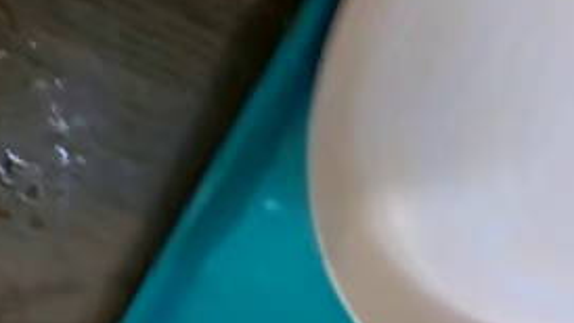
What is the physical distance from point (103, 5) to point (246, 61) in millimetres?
34

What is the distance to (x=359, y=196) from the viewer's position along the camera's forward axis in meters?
0.169

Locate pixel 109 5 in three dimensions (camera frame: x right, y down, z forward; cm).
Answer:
(-3.9, -3.5, 15.3)

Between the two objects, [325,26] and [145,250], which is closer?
[325,26]

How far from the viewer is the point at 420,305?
7.33 inches

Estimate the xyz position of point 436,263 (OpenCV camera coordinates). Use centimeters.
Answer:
(4.0, 2.7, 18.2)

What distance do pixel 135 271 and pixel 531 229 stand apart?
0.109 metres

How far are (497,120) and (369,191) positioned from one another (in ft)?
0.115

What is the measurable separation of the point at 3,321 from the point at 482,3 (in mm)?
160

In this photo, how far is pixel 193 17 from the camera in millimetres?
155

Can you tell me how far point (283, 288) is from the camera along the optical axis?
195 millimetres

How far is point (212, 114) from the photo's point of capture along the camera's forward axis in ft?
0.548

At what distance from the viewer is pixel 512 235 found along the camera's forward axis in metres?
0.179

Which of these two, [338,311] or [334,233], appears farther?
[338,311]

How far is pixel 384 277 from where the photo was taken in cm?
18.0

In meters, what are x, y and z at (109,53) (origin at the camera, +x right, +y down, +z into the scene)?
(-0.041, -0.025, 0.158)

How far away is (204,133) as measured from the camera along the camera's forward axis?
17.0 centimetres

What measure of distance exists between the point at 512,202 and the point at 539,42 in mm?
43

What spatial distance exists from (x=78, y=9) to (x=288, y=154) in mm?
60

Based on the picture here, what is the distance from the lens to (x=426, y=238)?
0.178m
